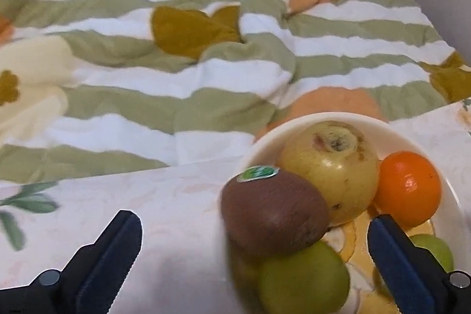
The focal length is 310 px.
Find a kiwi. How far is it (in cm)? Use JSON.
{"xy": [273, 215], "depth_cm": 13.4}
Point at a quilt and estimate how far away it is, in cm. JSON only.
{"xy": [109, 51], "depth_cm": 49.2}
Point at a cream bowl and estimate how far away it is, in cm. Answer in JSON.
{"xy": [460, 225], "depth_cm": 20.3}
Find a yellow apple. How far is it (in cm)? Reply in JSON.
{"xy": [333, 165], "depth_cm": 17.4}
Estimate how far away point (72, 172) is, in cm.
37.5
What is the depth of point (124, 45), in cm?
49.9
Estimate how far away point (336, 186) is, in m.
0.172
